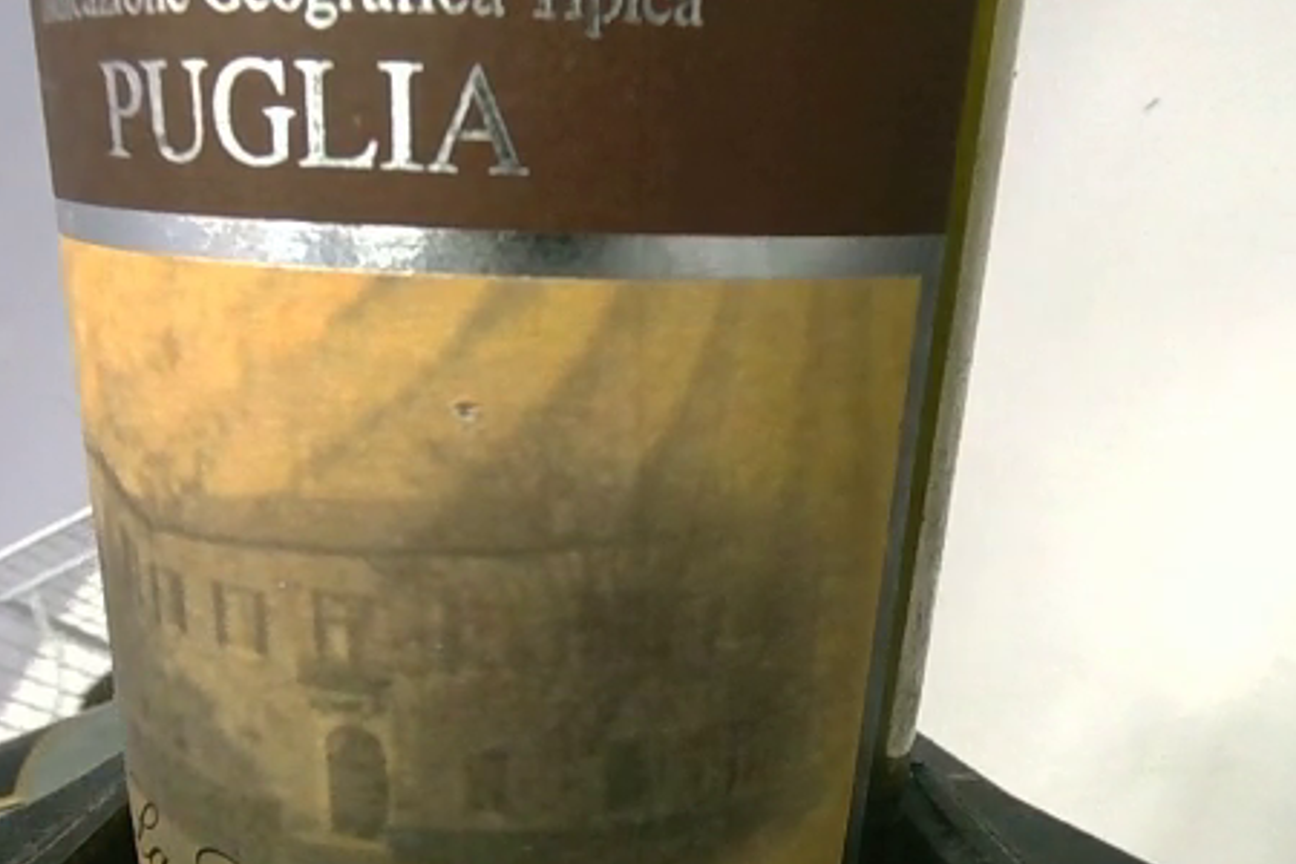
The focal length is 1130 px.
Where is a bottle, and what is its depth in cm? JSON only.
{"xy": [525, 234], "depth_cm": 6.4}
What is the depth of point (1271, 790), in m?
0.35
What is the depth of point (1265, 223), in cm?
42.0
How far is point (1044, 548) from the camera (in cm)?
41.2
